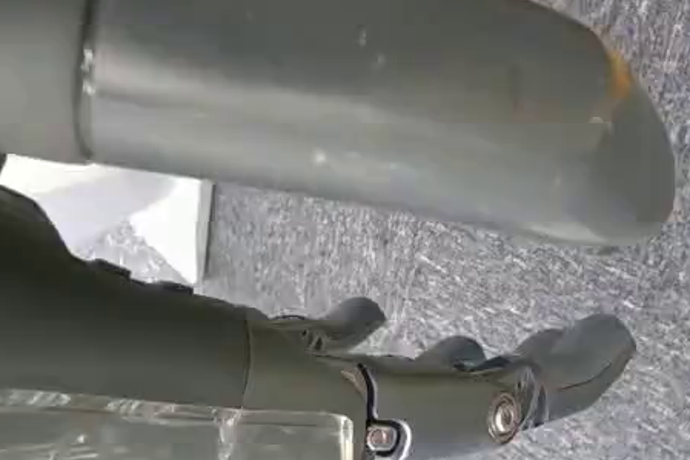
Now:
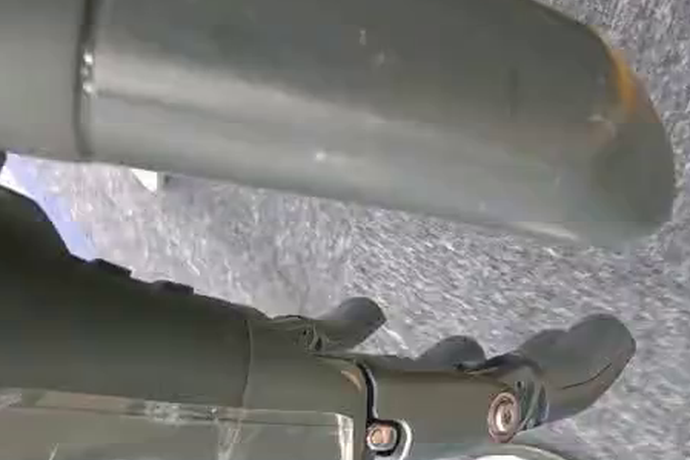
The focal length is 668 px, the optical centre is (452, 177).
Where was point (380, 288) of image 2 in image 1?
hidden
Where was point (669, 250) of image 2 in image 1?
out of view
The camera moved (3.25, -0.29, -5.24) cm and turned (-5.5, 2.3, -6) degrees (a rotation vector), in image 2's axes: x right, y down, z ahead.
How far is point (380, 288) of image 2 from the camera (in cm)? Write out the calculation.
Match in image 1: hidden, so can't triangulate
Estimated depth: about 98.7 cm
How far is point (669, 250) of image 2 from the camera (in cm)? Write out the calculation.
Match in image 1: out of view, so can't triangulate
Estimated depth: about 69.7 cm
